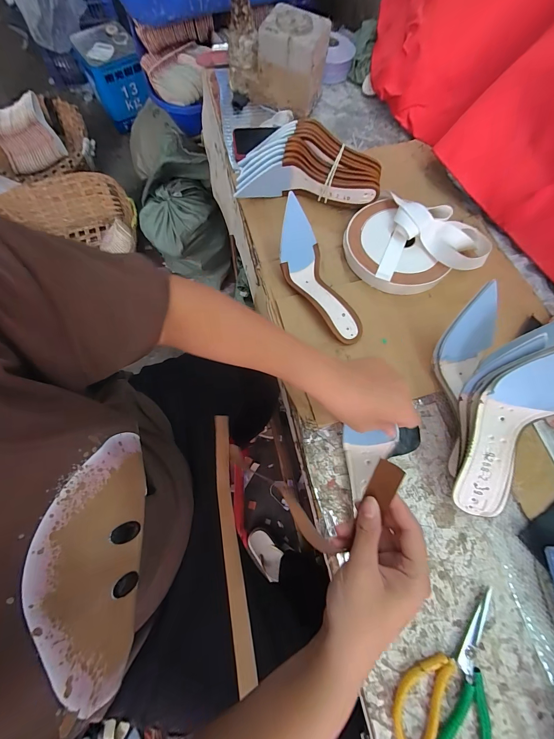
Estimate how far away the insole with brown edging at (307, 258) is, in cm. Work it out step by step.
Edges: (287, 198), (358, 339)
Real span ≈ 24.9 cm
Apparent span = √((358 − 287)² + (339 − 198)²) = 158 px
Focal length ≈ 290 px
Depth = focal length × real span / apparent span = 290 × 24.9 / 158 = 45.7 cm
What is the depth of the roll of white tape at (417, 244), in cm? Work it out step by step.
Edges: (342, 243), (492, 244)
Real span ≈ 25.0 cm
Apparent span = √((492 − 342)² + (244 − 243)²) = 150 px
Depth = focal length × real span / apparent span = 290 × 25.0 / 150 = 48.3 cm
